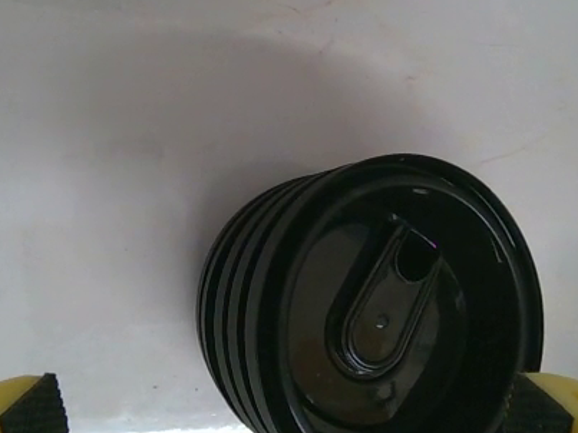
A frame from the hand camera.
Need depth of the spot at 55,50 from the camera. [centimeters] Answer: 17.8 cm, roughly.
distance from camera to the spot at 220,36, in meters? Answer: Close to 0.193 m.
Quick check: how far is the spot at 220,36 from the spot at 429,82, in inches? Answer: Approximately 3.3 in.
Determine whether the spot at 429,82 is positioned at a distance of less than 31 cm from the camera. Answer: Yes
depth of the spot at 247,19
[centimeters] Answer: It's roughly 19.5 cm from the lens.
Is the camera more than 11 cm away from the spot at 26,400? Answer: No
